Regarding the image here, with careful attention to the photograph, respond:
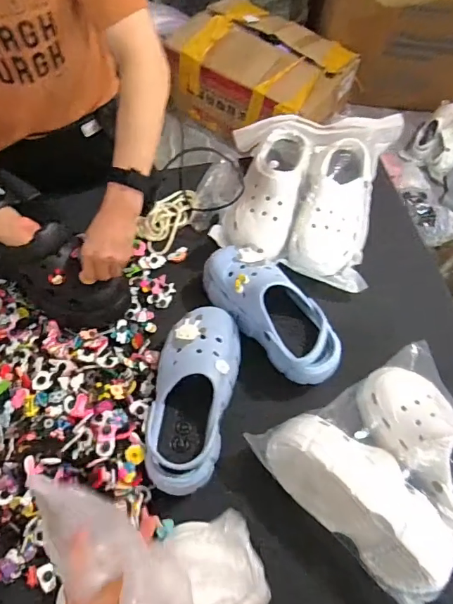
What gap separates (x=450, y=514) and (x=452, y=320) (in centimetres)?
34.7

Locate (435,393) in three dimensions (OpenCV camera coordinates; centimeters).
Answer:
(29.4, 12.9, 62.1)

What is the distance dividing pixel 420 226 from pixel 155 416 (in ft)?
4.132

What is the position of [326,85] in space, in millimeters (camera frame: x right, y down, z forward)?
(398, -858, 1758)

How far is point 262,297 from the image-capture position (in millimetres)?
646

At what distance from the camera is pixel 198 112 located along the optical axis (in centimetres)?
195.9

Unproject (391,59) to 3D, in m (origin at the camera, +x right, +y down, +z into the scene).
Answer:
(0.797, -1.171, 2.141)

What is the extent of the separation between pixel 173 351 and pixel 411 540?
0.378 metres

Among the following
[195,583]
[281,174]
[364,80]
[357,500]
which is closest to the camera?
[195,583]

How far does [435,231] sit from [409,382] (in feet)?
3.383

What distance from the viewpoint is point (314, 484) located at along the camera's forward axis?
22.24 inches

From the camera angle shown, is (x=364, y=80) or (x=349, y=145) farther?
(x=364, y=80)

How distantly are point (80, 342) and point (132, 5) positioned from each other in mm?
467

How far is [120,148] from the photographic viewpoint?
1.992ft

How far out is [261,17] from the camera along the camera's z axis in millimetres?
1856

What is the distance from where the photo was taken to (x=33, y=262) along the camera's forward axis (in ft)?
2.162

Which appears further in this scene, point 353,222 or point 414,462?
point 353,222

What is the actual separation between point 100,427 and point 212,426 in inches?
5.80

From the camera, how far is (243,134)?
0.855 meters

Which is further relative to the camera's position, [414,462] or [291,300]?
[291,300]

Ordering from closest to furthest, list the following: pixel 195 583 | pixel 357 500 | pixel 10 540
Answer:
pixel 195 583 < pixel 357 500 < pixel 10 540

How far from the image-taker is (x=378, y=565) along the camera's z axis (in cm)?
55.1

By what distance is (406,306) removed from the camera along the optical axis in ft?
2.758
